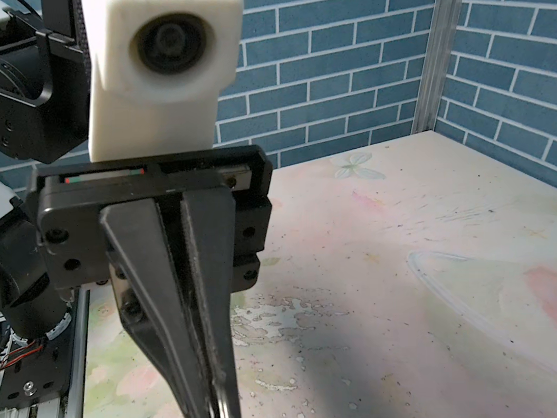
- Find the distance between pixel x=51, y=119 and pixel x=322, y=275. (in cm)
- I'd say 35.9 centimetres.
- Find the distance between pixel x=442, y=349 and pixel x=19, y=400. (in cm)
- I'd say 43.1 centimetres.
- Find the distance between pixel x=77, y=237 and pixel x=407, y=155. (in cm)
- I'd say 69.7 centimetres.
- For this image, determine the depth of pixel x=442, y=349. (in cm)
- Approximately 38.3 centimetres.
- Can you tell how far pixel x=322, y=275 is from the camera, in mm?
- The camera is 471 millimetres from pixel x=322, y=275.
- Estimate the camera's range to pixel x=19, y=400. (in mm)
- Approximately 311 millimetres.
